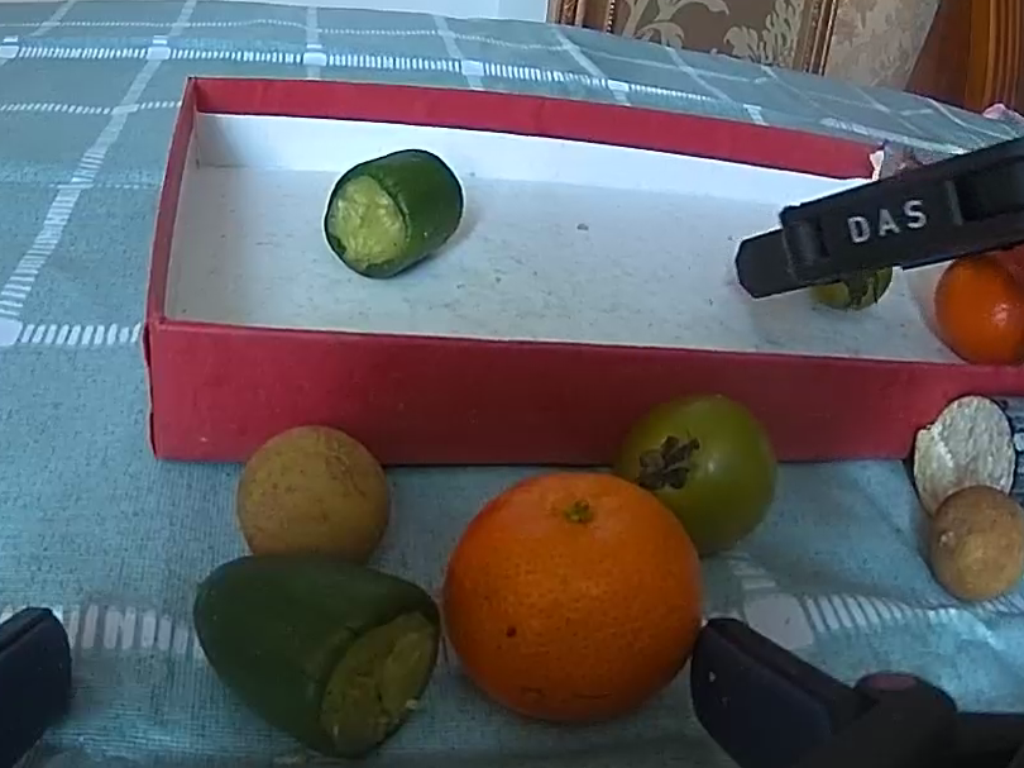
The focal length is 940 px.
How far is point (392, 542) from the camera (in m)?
0.185
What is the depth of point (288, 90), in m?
0.332
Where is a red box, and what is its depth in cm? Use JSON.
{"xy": [585, 292], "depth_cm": 28.1}
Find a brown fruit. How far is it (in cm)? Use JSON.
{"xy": [979, 539], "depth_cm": 17.4}
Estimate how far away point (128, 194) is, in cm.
32.1
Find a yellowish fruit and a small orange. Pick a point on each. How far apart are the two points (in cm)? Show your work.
Yellowish fruit: pixel (312, 487), depth ~ 16.6 cm
Small orange: pixel (572, 590), depth ~ 13.6 cm
Offset across the image ~ 4.2 cm
Depth offset = 16.6 - 13.6 = 3.0 cm
Distance = sqrt(offset across the image**2 + depth offset**2) = sqrt(4.2**2 + 3.0**2) = 5.2 cm
